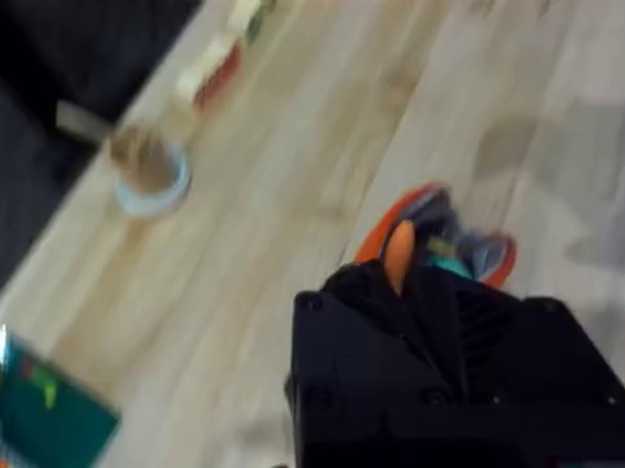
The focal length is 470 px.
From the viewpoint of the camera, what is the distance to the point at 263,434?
41.2 centimetres

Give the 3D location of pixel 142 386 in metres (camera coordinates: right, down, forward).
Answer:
(-0.160, 0.144, 0.436)

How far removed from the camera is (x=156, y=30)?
1870mm

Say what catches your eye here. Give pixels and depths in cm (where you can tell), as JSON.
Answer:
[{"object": "orange pen", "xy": [397, 255]}, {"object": "bag", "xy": [447, 241], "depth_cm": 44.7}]

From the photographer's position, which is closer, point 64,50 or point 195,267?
point 195,267

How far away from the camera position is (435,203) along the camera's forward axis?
421mm

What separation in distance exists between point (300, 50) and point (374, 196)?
0.749 feet

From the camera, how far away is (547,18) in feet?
1.94

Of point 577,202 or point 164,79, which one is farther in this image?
point 164,79

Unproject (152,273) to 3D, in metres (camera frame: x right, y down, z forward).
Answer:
(-0.166, 0.041, 0.484)

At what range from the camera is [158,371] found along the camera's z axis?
441 millimetres

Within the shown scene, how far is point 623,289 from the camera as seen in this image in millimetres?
447

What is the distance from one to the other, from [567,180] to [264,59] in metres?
0.37

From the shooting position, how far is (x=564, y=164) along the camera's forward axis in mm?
506

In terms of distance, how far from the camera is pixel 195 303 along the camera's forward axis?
0.47 m

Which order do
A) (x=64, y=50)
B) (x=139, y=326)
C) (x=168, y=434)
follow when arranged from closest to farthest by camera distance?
(x=168, y=434), (x=139, y=326), (x=64, y=50)

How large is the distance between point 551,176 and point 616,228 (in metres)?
0.08

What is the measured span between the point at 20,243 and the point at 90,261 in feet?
4.08
